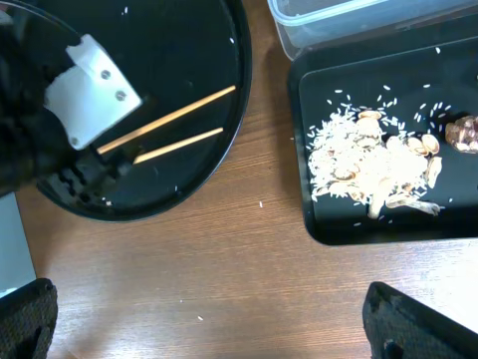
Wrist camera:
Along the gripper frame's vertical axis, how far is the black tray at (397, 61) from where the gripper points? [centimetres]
up: 4.5 cm
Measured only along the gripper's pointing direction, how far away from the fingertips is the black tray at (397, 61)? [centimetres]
~26.5 cm
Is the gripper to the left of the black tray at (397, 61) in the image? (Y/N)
Y
